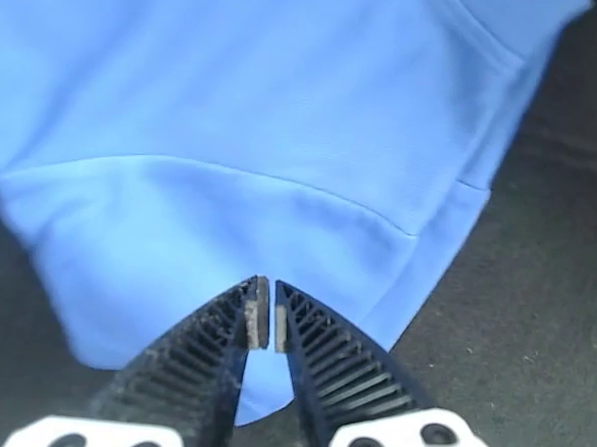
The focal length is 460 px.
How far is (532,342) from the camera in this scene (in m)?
0.202

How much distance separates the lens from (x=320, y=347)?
0.341 feet

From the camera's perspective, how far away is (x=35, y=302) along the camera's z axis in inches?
7.57

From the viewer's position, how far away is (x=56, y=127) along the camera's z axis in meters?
0.165

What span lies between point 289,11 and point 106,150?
0.082 meters

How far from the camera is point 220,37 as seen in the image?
158 mm

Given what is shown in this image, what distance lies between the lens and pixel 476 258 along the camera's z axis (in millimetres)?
191

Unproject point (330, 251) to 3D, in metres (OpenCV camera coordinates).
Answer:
(0.012, 0.011, 0.183)

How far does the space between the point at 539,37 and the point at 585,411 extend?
0.537 ft

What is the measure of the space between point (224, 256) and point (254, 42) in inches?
3.16

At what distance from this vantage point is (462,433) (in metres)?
0.078

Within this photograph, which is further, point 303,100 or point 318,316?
point 303,100

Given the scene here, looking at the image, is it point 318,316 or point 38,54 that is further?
point 38,54

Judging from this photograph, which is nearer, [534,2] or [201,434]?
[201,434]

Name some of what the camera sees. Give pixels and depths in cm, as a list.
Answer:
- blue sleeve (269, 215): 17.9 cm

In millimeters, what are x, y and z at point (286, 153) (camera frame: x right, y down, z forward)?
(-5, -26, 171)

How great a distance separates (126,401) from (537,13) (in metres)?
0.169

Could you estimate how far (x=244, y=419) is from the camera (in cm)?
20.3
